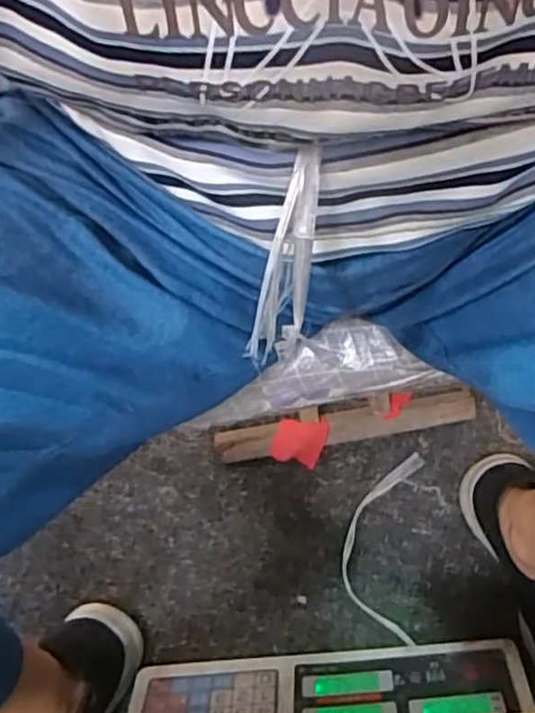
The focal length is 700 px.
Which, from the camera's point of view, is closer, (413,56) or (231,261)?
(413,56)

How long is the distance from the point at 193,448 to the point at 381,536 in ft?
0.66

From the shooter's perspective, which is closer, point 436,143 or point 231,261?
point 436,143

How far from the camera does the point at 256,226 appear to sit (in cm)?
33.7

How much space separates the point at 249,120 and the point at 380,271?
0.402 ft

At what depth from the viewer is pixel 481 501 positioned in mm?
582

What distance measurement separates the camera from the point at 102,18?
23.0 cm

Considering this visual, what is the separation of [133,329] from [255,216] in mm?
85

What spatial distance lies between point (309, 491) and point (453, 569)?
0.15 metres

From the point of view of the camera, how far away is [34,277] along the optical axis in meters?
0.34

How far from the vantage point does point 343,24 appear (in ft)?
0.76

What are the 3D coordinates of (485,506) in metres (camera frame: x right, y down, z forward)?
(0.187, 0.129, 0.575)

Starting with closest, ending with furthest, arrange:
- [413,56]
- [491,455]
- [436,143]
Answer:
[413,56] < [436,143] < [491,455]

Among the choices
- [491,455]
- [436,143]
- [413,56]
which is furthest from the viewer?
[491,455]

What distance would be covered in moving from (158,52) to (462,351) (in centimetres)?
22.8

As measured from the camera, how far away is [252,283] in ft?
1.27

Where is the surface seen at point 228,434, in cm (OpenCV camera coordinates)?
(-3.5, 7.5, 66.2)

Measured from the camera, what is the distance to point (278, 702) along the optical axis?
554 millimetres

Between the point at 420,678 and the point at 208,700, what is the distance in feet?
0.58

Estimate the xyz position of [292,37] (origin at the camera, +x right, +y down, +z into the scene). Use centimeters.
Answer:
(0.9, -10.0, 23.3)

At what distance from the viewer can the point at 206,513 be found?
0.66 m

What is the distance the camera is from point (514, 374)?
34.4 cm

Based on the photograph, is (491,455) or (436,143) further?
(491,455)
